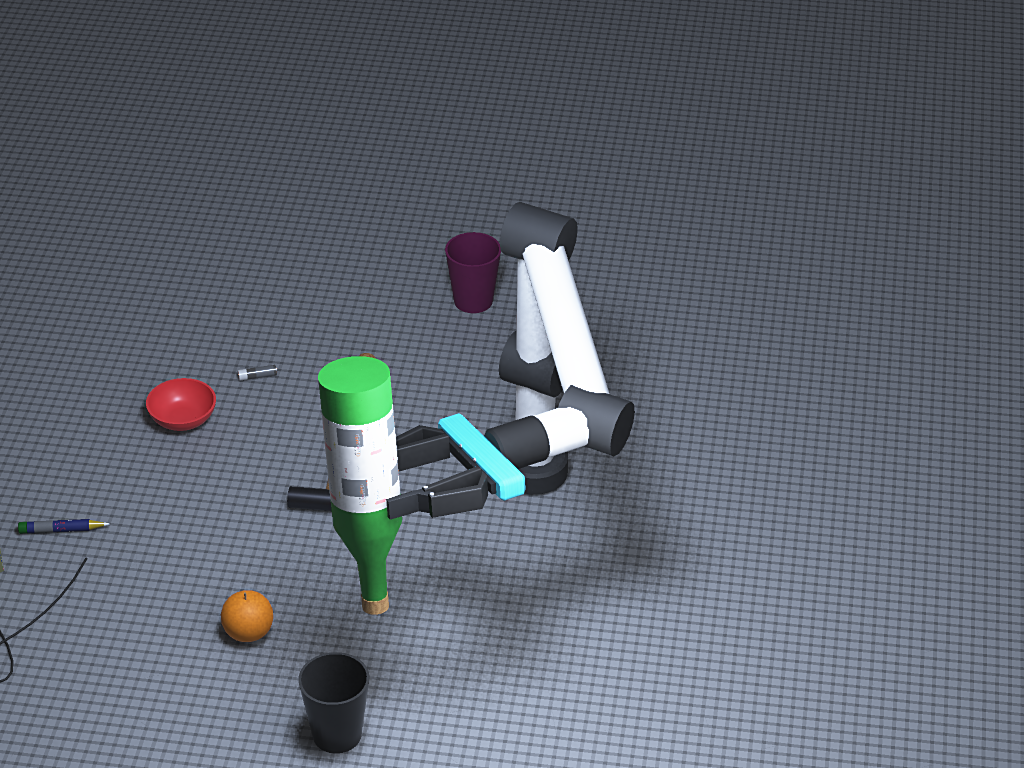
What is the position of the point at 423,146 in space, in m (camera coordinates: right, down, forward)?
(-0.130, -0.350, 3.800)

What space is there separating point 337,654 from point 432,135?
1146 millimetres

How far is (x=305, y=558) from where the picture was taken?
10.320ft

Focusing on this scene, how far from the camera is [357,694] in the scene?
2.850 m

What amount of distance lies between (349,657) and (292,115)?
1.205 meters

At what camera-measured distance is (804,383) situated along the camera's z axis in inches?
133.82

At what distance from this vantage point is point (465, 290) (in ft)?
11.400

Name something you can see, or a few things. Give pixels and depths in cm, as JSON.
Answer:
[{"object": "cup", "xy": [335, 699], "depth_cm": 293.2}, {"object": "battery", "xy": [257, 372], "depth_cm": 339.1}]

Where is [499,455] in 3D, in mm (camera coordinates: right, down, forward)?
(-14, 78, 2821)

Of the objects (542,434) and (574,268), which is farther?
(574,268)

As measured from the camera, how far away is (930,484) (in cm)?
325.3

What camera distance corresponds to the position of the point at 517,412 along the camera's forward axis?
125.29 inches

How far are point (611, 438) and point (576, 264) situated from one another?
761 mm

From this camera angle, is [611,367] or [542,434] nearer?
[542,434]

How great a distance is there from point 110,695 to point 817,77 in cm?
157.9

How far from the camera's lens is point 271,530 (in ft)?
10.440

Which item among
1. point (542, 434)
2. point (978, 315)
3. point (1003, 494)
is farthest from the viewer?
point (978, 315)

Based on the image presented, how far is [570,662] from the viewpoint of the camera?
9.899 feet
